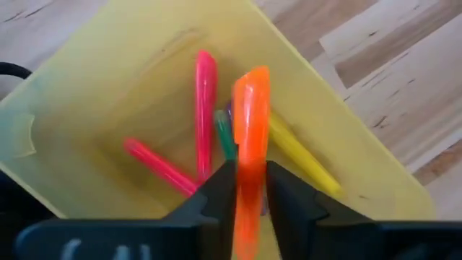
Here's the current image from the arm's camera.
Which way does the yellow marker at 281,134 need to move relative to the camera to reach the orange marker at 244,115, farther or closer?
closer
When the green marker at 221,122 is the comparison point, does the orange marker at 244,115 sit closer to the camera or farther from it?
closer
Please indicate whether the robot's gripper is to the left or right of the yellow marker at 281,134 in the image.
left
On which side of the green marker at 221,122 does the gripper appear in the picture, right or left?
right
